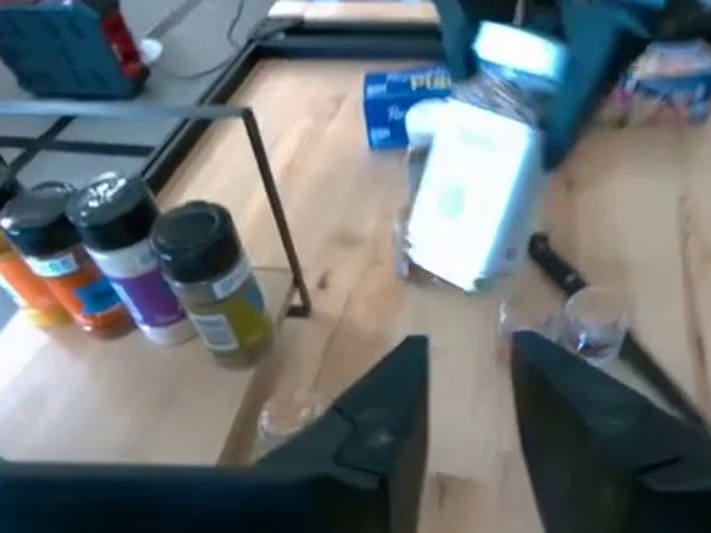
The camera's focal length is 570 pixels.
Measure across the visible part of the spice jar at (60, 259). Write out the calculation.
Actual size ~ 9.9 cm
Edges: (29, 191), (95, 334)
Size in the image = sqrt((95 - 29)**2 + (334 - 191)**2) = 157 px
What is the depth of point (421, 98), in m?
0.545
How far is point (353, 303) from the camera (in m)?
0.445
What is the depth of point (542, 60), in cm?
21.1
